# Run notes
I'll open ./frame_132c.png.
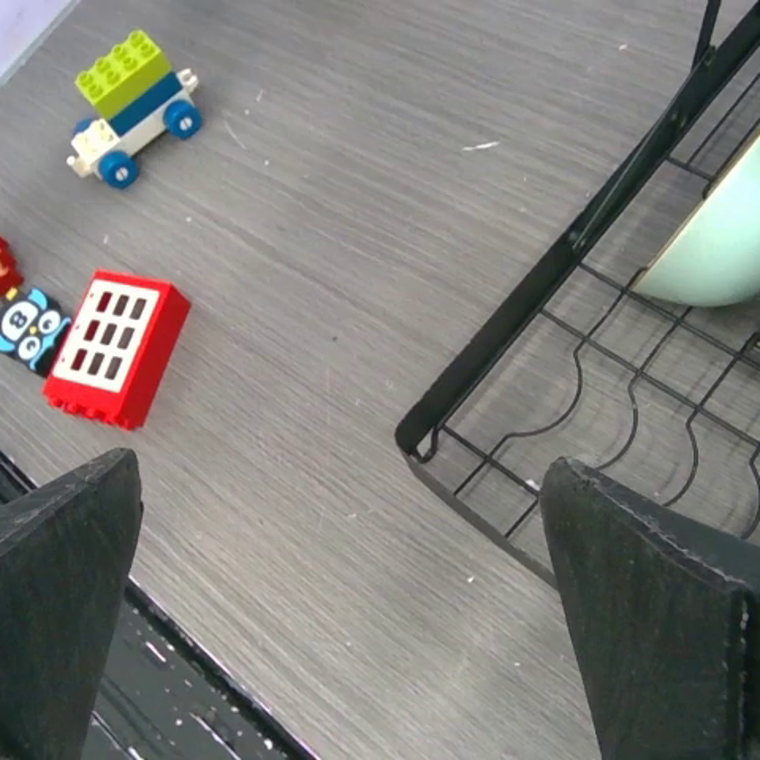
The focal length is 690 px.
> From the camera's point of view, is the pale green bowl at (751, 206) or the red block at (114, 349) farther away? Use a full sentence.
Between the pale green bowl at (751, 206) and the red block at (114, 349), the one that lies farther from the camera is the red block.
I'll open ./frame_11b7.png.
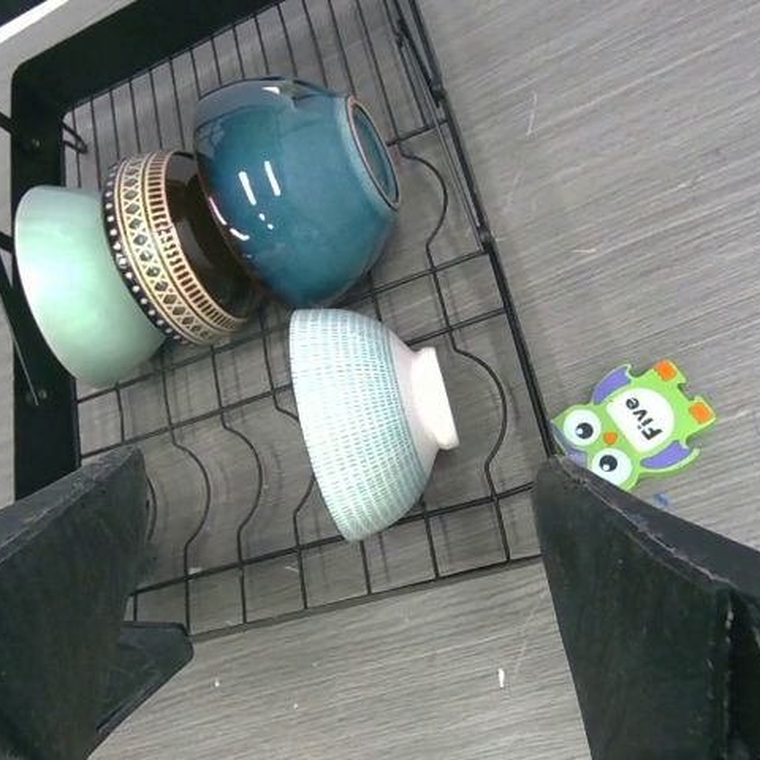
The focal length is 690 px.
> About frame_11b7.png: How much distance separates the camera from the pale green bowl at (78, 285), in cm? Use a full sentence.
Along the camera's viewing axis, the pale green bowl at (78, 285) is 35.1 centimeters out.
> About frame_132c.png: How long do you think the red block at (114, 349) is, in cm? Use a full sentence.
Measured along its longest side, the red block at (114, 349) is about 10.1 centimeters.
